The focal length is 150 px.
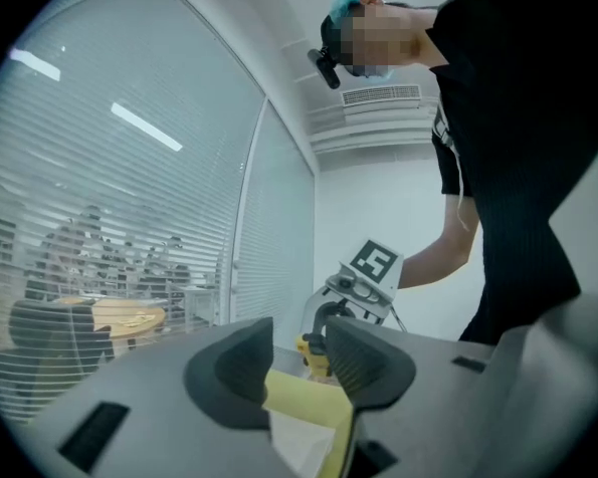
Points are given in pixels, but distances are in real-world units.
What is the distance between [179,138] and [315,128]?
1956 millimetres

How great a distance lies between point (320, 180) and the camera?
6.284 feet

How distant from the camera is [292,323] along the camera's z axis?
3.391ft

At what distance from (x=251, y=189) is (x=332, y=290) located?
0.675 meters

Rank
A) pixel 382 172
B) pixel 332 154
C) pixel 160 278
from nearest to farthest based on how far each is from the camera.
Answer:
pixel 160 278 → pixel 382 172 → pixel 332 154

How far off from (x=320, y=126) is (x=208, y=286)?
2258 mm

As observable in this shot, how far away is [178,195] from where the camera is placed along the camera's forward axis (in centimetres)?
40.0

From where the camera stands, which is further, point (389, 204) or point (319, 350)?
point (389, 204)

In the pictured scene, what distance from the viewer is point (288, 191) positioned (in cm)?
111.7

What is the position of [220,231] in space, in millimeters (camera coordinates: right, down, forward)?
(-306, -31, 554)

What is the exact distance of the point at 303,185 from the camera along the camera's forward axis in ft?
4.600

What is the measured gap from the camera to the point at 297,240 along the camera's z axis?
1.224m

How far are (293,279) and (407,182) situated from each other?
5.626 feet

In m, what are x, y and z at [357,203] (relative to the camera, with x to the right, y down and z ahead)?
(0.674, -0.416, 1.672)

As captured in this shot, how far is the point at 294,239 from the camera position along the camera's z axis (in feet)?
3.834

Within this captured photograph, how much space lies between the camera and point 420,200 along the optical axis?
4.697 feet

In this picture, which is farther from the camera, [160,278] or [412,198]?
[412,198]

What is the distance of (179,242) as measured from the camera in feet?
1.325

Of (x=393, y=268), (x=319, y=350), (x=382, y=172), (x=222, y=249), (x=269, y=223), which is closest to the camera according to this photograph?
(x=319, y=350)

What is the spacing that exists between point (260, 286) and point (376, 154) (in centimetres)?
212.8

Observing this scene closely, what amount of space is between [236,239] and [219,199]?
0.592ft

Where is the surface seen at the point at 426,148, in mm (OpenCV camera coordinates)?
(1751, -1268, 1543)
